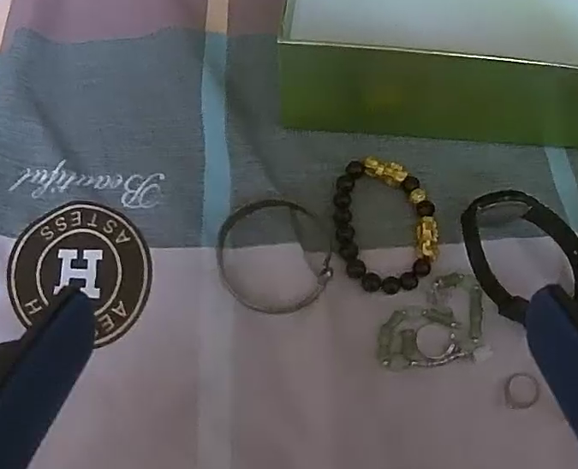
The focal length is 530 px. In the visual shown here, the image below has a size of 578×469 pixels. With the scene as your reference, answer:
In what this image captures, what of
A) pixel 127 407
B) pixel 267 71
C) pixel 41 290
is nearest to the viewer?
pixel 127 407

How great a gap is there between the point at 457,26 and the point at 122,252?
262mm

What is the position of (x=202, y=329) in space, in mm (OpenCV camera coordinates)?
(-42, 47, 253)

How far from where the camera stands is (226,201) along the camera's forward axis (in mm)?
281

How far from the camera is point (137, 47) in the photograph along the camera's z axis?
1.078 ft

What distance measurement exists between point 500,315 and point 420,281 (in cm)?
4.5

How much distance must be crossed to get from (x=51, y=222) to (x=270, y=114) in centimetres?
14.2

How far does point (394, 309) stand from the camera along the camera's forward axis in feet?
0.835

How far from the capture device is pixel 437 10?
335mm

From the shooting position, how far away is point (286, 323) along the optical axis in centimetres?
25.3

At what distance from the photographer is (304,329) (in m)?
0.252

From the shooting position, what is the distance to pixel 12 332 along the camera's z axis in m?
0.244

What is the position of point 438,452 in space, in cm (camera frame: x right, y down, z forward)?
(6.7, 10.4, 22.5)

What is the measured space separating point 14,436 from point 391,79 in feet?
0.745

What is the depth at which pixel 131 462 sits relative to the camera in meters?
0.226

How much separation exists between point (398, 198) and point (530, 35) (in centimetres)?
16.8

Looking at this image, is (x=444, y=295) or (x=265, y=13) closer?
(x=444, y=295)

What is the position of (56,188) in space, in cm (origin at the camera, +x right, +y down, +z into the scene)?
(-13.3, -2.2, 28.1)

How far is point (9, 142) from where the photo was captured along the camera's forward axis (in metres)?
0.283

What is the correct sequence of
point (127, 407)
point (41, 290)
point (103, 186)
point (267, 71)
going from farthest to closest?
point (267, 71) → point (103, 186) → point (41, 290) → point (127, 407)

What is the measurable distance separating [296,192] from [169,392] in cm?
12.4

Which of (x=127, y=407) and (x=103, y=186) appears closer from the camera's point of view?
(x=127, y=407)

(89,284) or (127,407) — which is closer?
(127,407)
